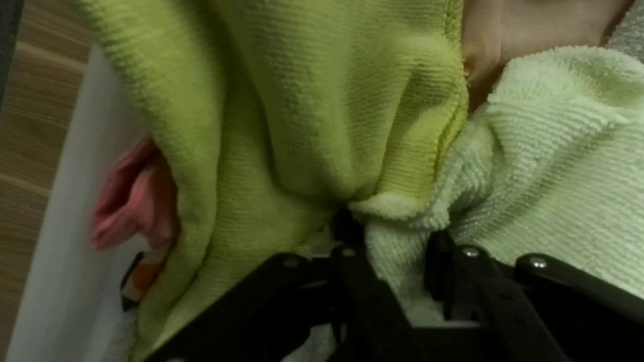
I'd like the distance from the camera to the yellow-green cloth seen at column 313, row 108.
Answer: 4.7 in.
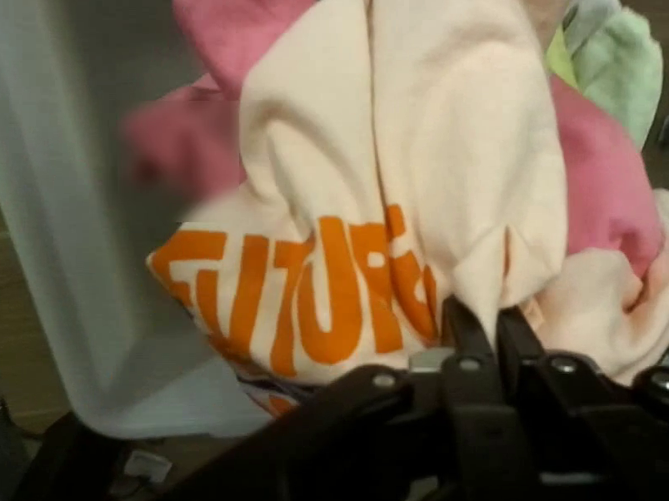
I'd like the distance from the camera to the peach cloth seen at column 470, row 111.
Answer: 6.3 in.
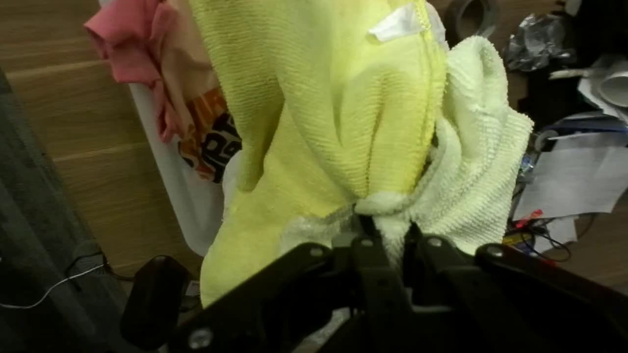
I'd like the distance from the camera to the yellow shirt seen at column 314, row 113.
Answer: 5.4 in.
